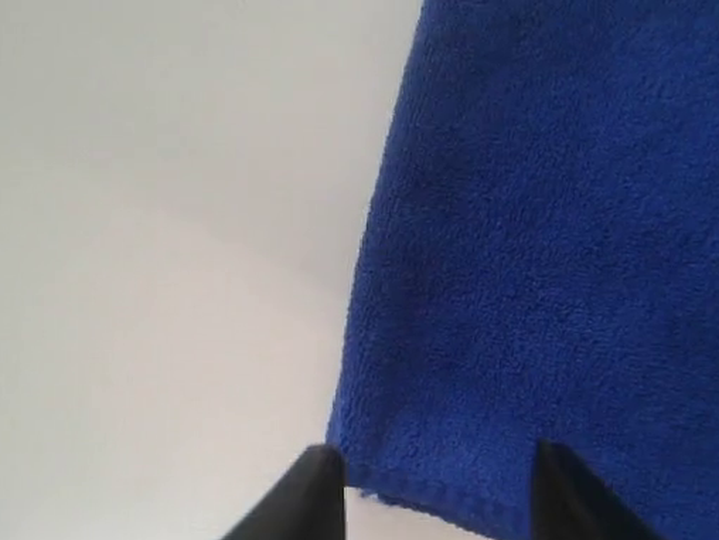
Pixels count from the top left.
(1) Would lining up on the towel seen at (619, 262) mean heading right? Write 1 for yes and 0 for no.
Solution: 1
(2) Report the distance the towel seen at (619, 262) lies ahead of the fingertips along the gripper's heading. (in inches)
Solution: 1.6 inches
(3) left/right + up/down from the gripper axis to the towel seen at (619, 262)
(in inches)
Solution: 1.6 inches to the right, 1.1 inches up
